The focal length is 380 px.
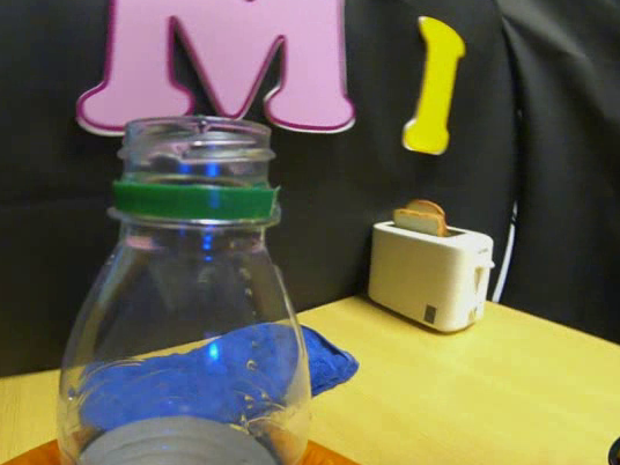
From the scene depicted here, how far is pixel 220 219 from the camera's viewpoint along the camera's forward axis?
70 millimetres

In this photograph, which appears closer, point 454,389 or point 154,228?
point 154,228

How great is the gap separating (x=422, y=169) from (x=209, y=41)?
1.435ft

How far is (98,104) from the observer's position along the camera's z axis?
28.4 cm

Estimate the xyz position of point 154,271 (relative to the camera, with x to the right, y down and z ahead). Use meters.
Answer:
(-0.030, 0.009, 0.068)

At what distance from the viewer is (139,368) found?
63mm

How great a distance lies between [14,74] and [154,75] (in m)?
0.137

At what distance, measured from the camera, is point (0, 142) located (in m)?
0.236

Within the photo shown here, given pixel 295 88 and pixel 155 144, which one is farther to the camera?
pixel 295 88

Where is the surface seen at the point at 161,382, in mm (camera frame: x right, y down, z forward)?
(-27, 34, 63)

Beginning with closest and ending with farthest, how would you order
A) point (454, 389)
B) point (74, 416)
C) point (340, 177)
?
1. point (74, 416)
2. point (454, 389)
3. point (340, 177)

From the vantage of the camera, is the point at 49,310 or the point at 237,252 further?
the point at 49,310

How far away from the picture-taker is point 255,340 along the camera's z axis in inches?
2.88

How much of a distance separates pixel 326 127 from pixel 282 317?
414 millimetres

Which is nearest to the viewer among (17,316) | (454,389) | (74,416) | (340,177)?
(74,416)

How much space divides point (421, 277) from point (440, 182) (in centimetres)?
23.8

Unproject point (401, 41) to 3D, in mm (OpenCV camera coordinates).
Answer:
(188, -360, 545)

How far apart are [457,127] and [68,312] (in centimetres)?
74.3

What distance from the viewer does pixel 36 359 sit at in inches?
12.24

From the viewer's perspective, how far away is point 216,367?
67 millimetres

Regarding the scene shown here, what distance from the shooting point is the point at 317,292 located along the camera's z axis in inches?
23.34

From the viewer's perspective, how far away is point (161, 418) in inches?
2.40

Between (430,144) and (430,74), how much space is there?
142mm
